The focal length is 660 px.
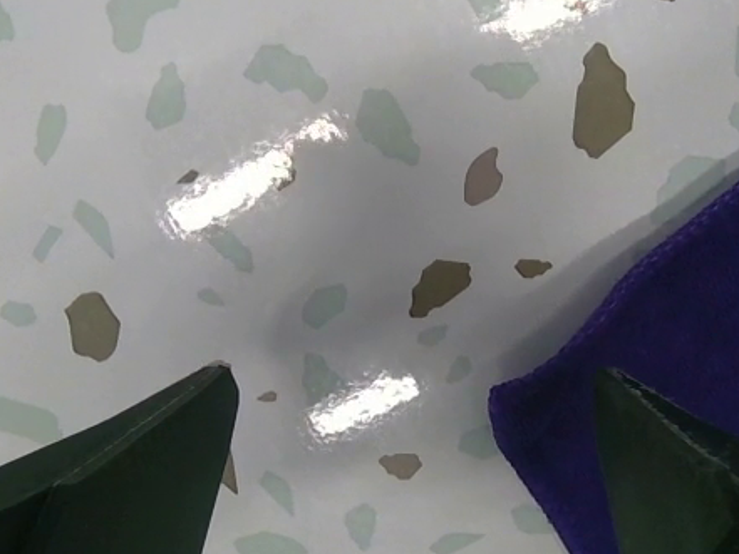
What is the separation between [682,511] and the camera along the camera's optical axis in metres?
0.090

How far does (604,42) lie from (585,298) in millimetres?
61

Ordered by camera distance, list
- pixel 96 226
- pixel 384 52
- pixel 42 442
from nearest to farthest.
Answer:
pixel 384 52 < pixel 96 226 < pixel 42 442

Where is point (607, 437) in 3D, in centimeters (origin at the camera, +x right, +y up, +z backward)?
(4.9, -3.4, -13.1)

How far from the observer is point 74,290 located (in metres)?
0.177

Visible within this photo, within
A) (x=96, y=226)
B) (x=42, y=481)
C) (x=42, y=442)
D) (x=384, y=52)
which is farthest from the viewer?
(x=42, y=442)

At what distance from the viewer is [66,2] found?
0.515ft

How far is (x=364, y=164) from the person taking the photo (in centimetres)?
15.8

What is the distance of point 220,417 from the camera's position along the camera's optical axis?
0.470 feet

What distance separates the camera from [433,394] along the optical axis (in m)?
0.172

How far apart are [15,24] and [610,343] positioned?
161 mm

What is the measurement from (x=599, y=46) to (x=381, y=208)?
63 millimetres

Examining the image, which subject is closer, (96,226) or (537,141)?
(537,141)

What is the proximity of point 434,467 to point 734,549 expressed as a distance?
0.359 feet

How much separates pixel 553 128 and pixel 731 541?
10.0 centimetres

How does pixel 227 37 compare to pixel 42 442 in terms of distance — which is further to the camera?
pixel 42 442

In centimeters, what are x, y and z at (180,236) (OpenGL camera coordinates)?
(-4.7, 1.0, -16.9)

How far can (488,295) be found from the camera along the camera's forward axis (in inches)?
6.41

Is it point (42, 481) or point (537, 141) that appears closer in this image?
point (42, 481)

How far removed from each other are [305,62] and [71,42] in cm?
5.5

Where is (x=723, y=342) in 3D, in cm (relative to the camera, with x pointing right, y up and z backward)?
(8.8, -1.6, -15.3)

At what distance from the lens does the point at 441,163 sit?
0.509 feet

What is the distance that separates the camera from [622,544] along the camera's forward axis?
0.398 feet
